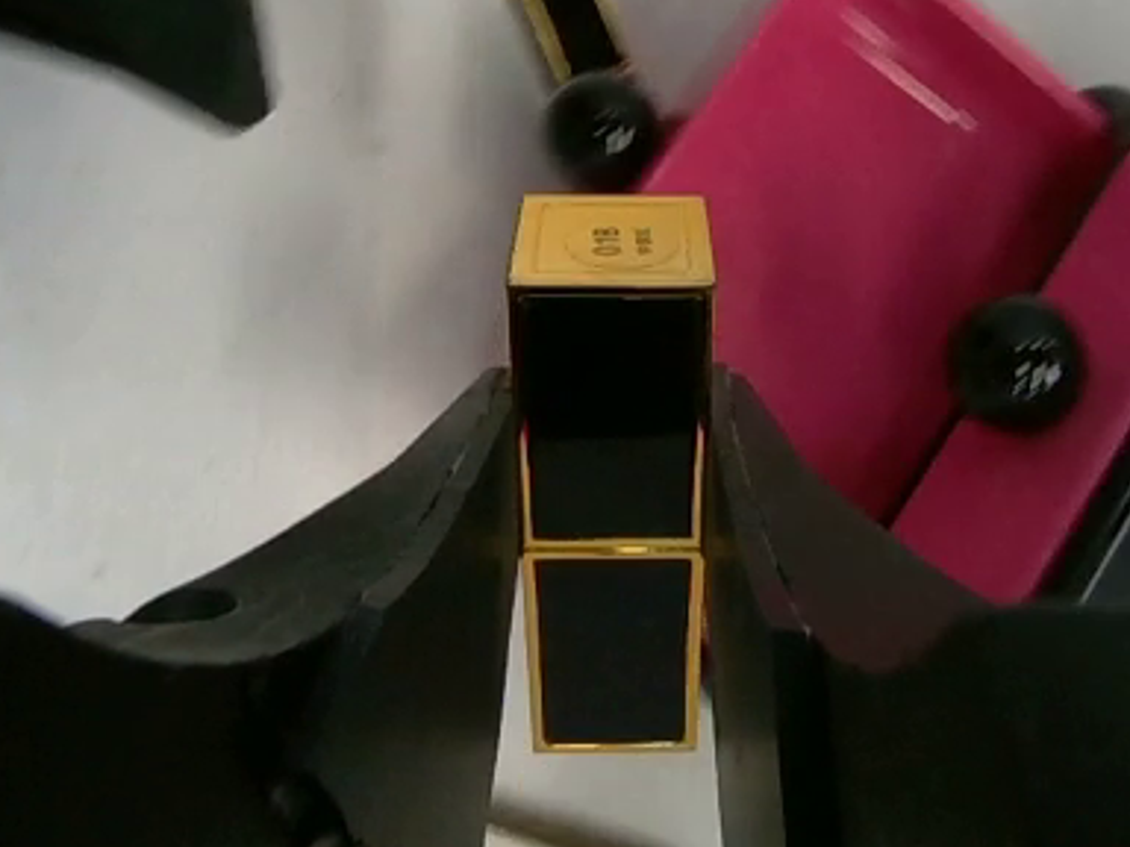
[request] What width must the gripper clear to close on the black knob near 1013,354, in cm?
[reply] For the black knob near 1013,354, the width is 2.6 cm.
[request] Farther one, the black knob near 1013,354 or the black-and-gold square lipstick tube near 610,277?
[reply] Of the pair the black knob near 1013,354 and the black-and-gold square lipstick tube near 610,277, the one farther out is the black knob.
